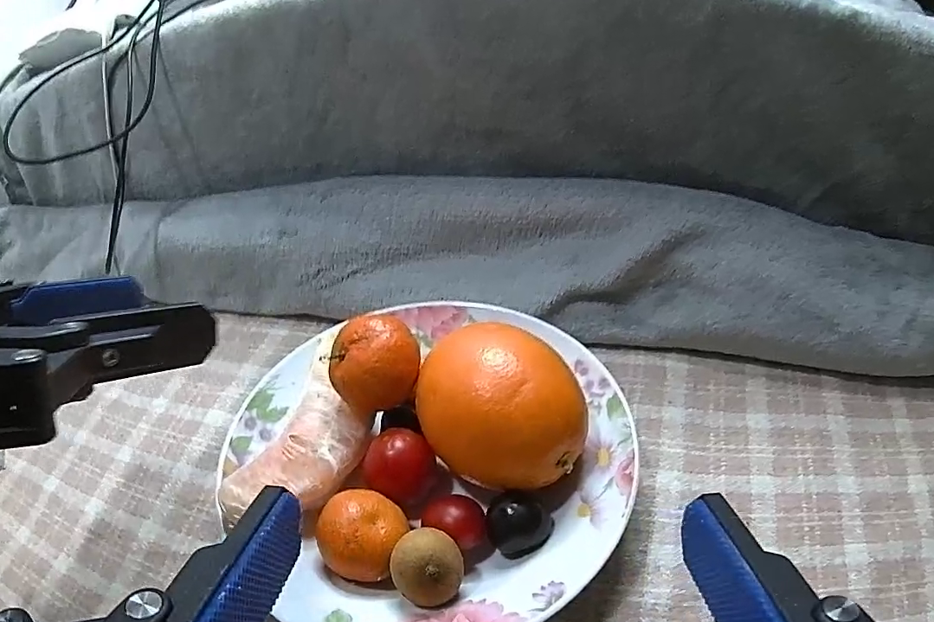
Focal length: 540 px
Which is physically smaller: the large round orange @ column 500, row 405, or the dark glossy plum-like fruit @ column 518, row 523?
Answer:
the dark glossy plum-like fruit
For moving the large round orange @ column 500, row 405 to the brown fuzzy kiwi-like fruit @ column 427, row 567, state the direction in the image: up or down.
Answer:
down
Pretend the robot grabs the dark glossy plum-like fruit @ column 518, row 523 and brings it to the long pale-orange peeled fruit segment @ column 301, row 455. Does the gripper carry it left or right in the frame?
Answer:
left
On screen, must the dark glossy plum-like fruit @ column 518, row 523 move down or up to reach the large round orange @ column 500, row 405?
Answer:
up
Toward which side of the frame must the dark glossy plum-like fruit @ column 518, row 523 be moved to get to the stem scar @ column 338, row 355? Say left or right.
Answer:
left
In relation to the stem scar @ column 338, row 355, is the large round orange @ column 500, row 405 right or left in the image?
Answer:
right
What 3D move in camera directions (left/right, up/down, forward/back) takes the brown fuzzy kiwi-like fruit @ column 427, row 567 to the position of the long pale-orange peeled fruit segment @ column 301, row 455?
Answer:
left: 5.7cm, up: 2.9cm and forward: 4.1cm
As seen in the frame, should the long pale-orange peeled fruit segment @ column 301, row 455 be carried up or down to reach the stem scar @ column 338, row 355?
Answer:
up
